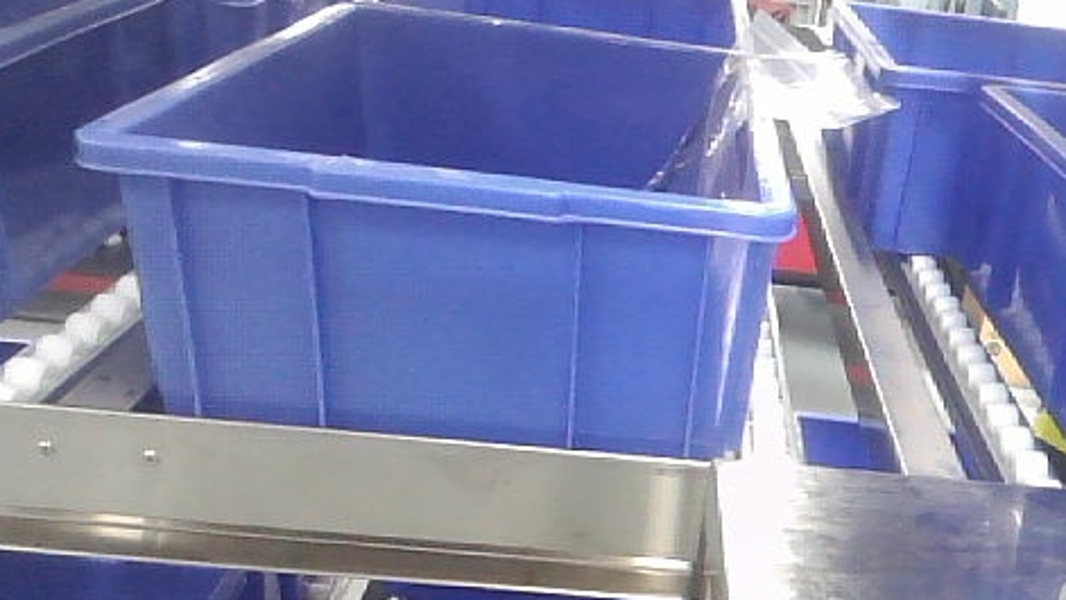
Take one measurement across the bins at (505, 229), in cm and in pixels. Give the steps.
Physical size: about 31.9 cm
Endpoints: (124, 196), (771, 252)
Size in the image = sqrt((771 - 124)^2 + (252 - 196)^2) = 649 px
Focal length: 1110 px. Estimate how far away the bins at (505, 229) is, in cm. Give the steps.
Distance = focal length * physical size / size in the image = 1110 * 31.9 / 649 = 54.6 cm
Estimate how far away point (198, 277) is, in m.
0.575
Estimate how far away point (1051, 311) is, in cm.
77.0
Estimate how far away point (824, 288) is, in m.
0.952
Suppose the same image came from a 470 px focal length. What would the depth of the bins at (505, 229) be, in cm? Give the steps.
Distance = focal length * physical size / size in the image = 470 * 31.9 / 649 = 23.1 cm
